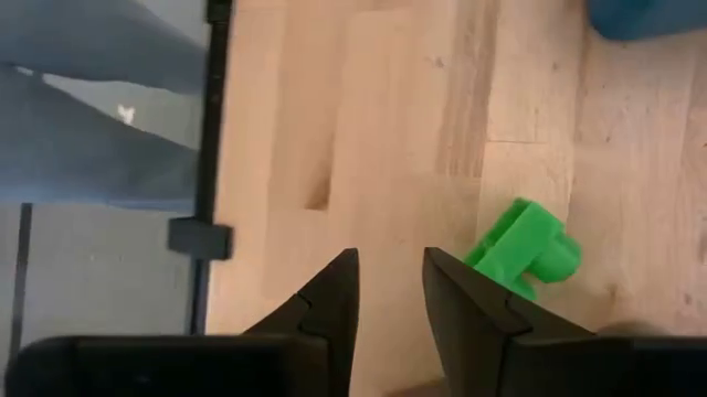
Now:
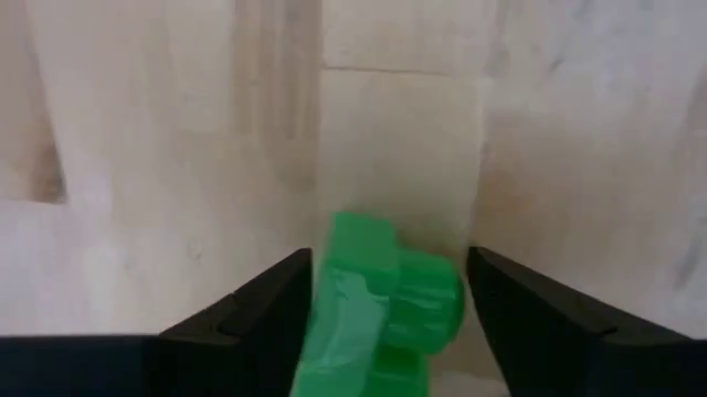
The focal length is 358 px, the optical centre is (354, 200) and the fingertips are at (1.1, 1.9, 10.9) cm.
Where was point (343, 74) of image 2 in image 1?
[497, 144]
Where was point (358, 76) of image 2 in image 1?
[505, 145]
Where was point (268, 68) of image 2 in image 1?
[458, 141]
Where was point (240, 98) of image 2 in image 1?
[444, 155]
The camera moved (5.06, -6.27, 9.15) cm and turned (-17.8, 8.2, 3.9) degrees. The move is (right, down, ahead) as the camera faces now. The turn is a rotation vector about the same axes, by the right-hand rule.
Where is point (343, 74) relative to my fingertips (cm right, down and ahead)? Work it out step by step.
In image 1: (497, 144)
Lens distortion: small
With the camera's turn undone = (497, 144) rotated by (17.8, -8.2, -3.9) degrees = (444, 17)
Shift in x = 444 - 343 = 101 px
Pixels from centre = 444 - 354 = 90 px
Depth = (focal length * move right - pixels from centre * move ahead) / shift = (358 * 5.06 - 90 * 9.15) / 101 = (1811.48 - 823.5) / 101 = 987.98 / 101 = 9.8 cm
Right of the camera = (x - centre x) * depth / focal length = (343 - 354) * 9.8 / 358 = -0.3 cm
Down from the camera = (y - centre y) * depth / focal length = (74 - 200) * 9.8 / 358 = -3.4 cm
Offset = (right, down, depth) - fingertips = (-0.3, -3.4, 9.8) - (1.1, 1.9, 10.9) = (-1.4, -5.3, -1.1) cm
Between the fingers? no
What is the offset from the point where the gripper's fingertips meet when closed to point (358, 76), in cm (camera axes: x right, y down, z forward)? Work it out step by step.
In image 1: (505, 145)
Lens distortion: small
With the camera's turn undone = (505, 145) rotated by (17.8, -8.2, -3.9) degrees = (452, 18)
Shift in x = 452 - 358 = 94 px
Pixels from centre = 452 - 354 = 98 px
Depth = (focal length * move right - pixels from centre * move ahead) / shift = (358 * 5.06 - 98 * 9.15) / 94 = (1811.48 - 896.7) / 94 = 914.78 / 94 = 9.7 cm
Right of the camera = (x - centre x) * depth / focal length = (358 - 354) * 9.7 / 358 = 0.1 cm
Down from the camera = (y - centre y) * depth / focal length = (76 - 200) * 9.7 / 358 = -3.4 cm
Offset = (right, down, depth) - fingertips = (0.1, -3.4, 9.7) - (1.1, 1.9, 10.9) = (-1.0, -5.3, -1.2) cm
Between the fingers? no
